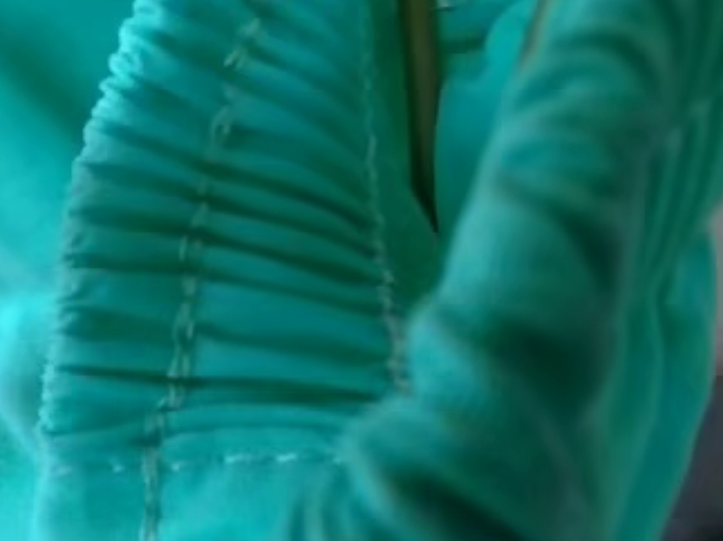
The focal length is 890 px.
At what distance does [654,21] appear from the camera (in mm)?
106

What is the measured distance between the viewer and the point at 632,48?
0.112 metres

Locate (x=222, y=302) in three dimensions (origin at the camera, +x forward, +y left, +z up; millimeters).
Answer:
(89, 14, -3)

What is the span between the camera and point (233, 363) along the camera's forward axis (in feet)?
0.292

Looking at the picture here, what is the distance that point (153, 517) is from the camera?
9.1 cm

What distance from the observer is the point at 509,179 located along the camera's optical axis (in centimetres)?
10.7

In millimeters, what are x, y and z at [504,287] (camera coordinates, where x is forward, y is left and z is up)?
(99, -16, -2)

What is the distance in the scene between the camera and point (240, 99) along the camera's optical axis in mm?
93

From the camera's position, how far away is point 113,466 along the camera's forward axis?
86 millimetres

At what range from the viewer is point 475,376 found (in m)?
0.101

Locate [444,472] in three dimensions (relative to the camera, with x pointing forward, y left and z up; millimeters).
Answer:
(105, -10, -24)

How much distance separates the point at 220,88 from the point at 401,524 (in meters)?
0.055

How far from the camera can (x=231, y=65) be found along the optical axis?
0.091 metres
